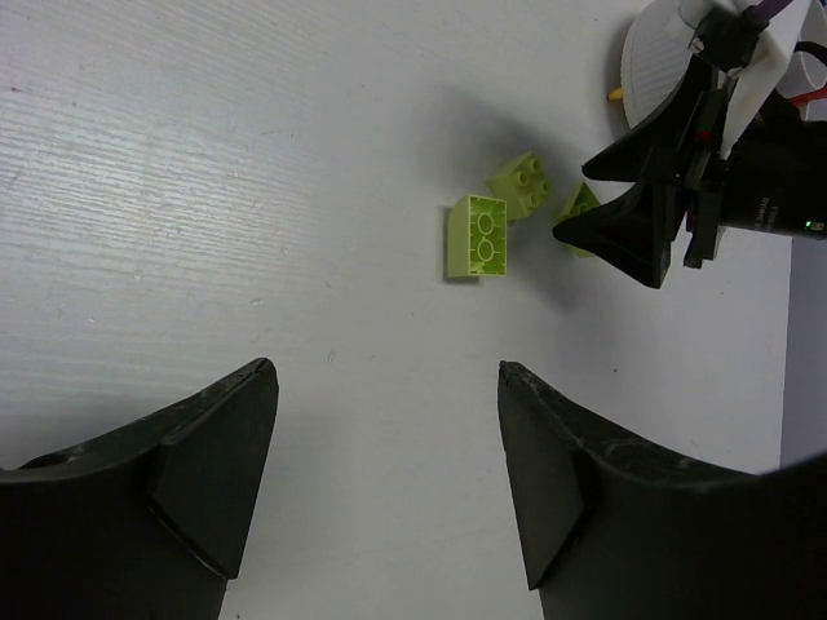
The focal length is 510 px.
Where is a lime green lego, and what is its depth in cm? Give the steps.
Location: (478, 216)
Edges: (476, 195), (476, 275)
Size in pixels = 275 − 195 = 80 px
Actual size ≈ 4.7 cm
Distance from the camera = focal length × actual size ÷ size in pixels = 510 × 4.7 ÷ 80 = 30.0 cm
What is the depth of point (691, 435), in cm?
50.2
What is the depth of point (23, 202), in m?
0.193
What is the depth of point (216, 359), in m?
0.236
